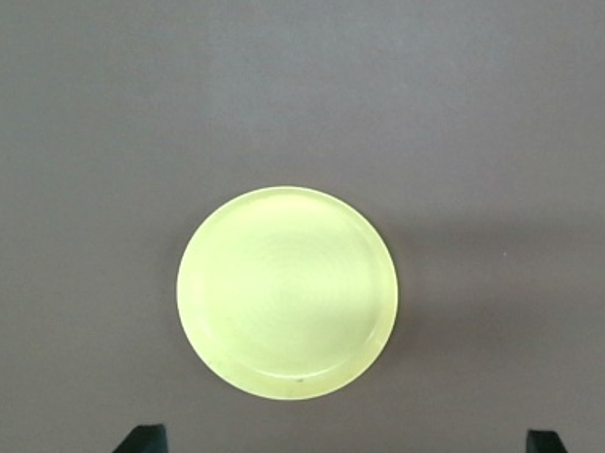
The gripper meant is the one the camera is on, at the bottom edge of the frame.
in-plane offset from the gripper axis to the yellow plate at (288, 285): Left 0.076 m / down 0.038 m.
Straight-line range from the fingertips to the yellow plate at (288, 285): 0.372 m.
